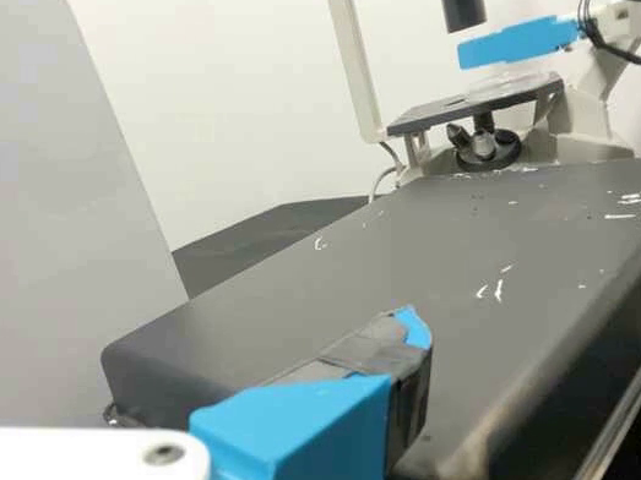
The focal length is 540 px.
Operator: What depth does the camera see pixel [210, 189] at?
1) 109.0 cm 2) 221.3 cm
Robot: 1)
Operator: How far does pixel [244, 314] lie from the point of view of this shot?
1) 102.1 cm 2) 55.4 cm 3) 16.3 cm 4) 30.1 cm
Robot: 4)
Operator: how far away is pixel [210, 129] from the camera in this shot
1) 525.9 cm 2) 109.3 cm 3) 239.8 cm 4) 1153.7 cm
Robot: 2)
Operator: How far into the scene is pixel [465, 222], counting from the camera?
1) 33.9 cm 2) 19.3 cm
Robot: 1)
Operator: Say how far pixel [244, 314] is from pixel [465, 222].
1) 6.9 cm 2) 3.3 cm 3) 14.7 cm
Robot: 3)
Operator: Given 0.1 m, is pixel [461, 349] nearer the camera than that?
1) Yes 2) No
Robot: 2)
